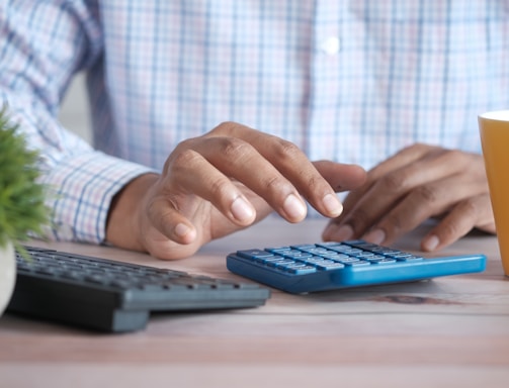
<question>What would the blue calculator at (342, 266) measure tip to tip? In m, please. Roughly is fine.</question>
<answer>0.14</answer>
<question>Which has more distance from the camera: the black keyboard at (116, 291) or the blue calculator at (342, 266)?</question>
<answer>blue calculator</answer>
